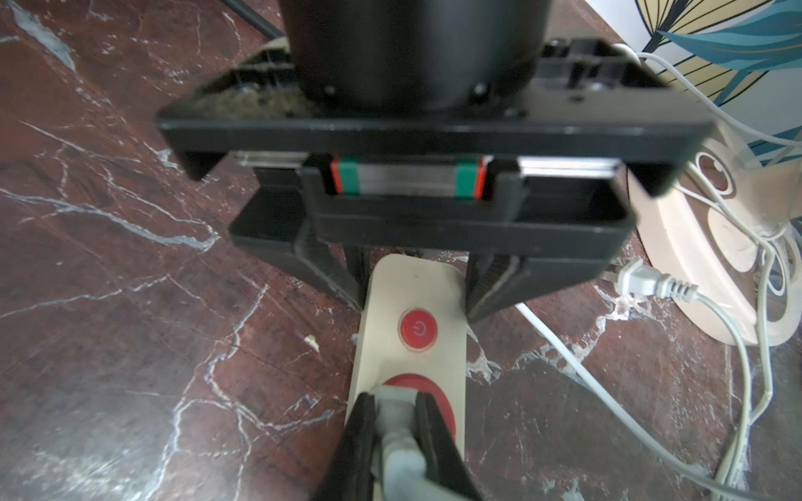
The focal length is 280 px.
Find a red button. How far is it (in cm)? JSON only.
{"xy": [418, 328], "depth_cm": 12.2}
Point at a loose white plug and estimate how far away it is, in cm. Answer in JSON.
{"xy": [638, 278], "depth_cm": 19.0}
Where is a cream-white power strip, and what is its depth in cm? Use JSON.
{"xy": [412, 294], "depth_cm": 12.7}
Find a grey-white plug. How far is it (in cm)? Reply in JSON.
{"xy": [397, 427], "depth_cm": 7.8}
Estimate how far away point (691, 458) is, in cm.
20.6
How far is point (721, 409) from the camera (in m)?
0.23
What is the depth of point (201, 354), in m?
0.12
